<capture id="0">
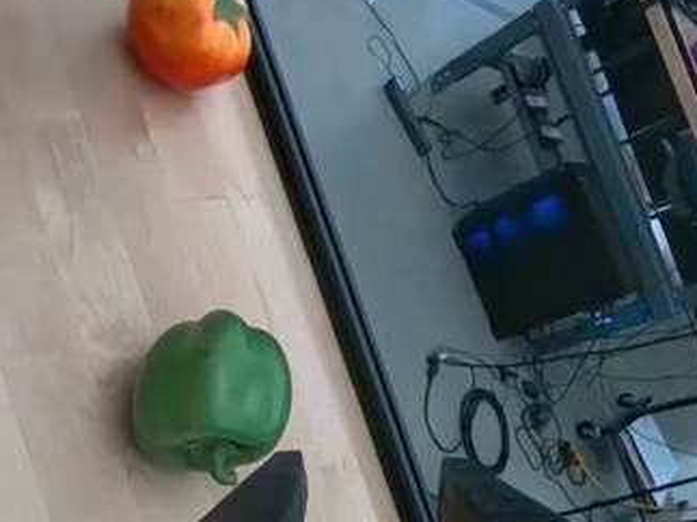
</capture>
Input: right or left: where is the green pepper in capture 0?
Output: Left.
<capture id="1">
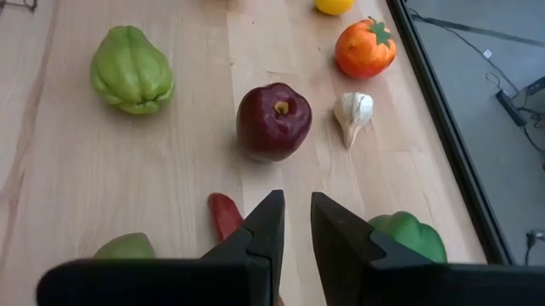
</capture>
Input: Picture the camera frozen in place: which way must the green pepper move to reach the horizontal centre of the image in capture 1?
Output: Left.
